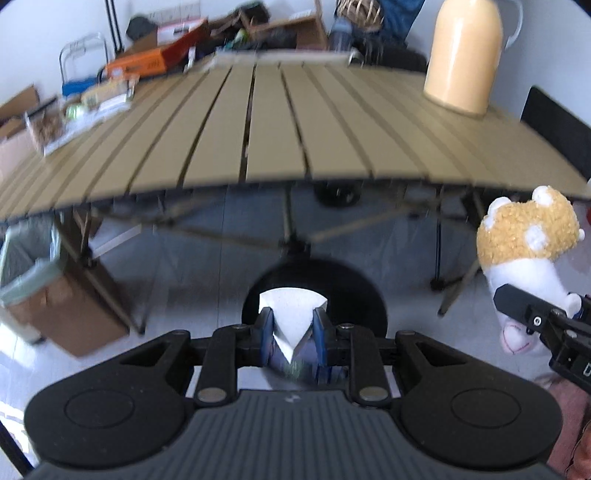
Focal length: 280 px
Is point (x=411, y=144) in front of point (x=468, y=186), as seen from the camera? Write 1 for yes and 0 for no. 0
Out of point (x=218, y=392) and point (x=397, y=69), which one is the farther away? point (x=397, y=69)
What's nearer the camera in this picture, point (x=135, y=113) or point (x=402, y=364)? point (x=402, y=364)
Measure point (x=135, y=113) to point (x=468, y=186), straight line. about 527mm
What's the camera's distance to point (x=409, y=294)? about 732mm
